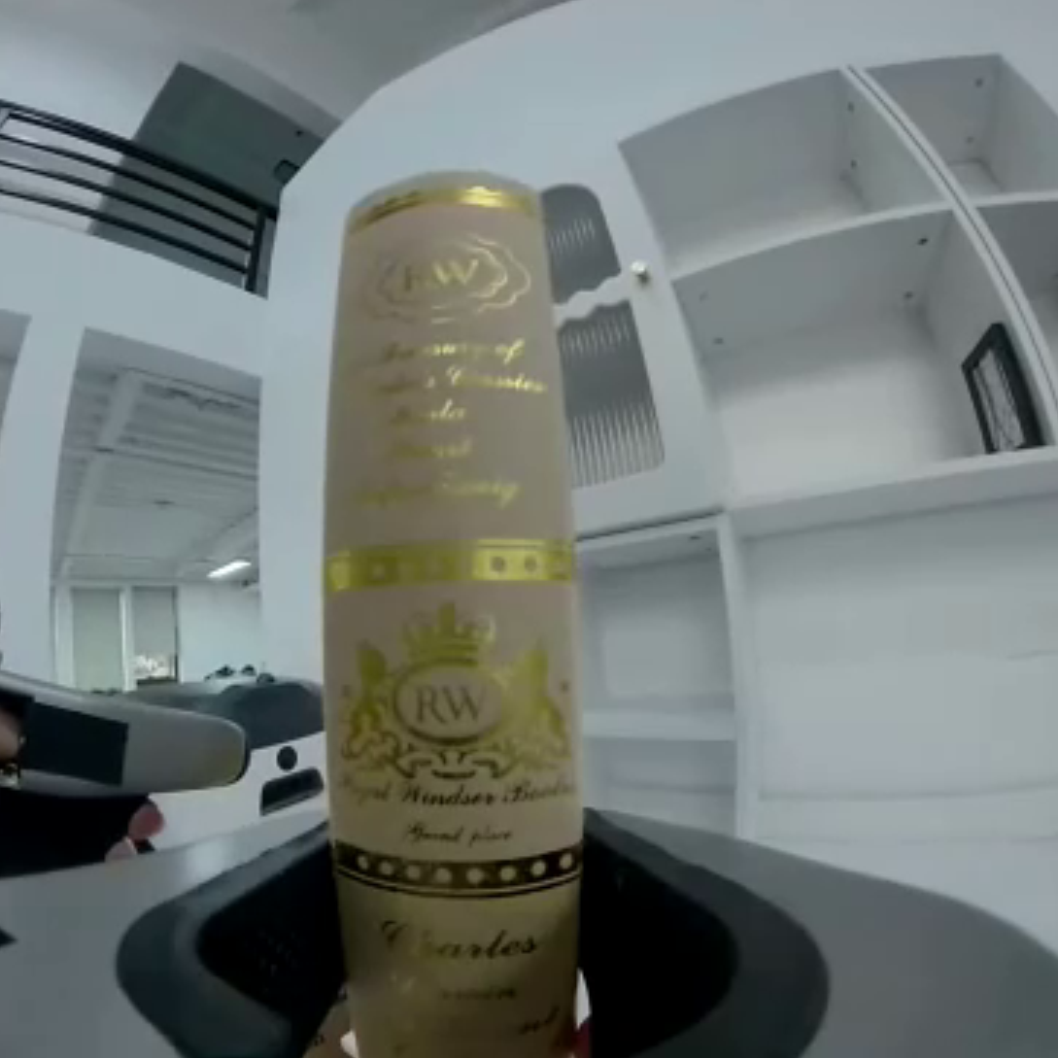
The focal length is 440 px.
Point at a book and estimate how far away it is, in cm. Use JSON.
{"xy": [453, 645], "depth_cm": 6.5}
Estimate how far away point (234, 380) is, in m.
1.764
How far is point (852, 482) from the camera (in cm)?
36.3
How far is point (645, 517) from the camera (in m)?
0.496
